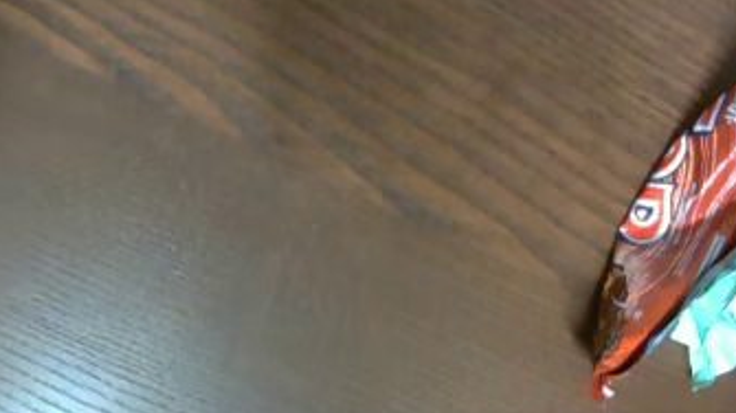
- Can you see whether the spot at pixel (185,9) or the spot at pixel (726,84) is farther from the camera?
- the spot at pixel (726,84)
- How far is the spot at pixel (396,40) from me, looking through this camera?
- 32 centimeters
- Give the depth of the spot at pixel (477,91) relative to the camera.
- 33 centimeters
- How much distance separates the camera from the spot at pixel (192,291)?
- 31 centimeters
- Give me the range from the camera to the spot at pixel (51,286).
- 30 centimeters
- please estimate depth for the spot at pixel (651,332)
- 31 centimeters
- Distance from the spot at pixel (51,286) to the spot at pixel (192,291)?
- 6 centimeters
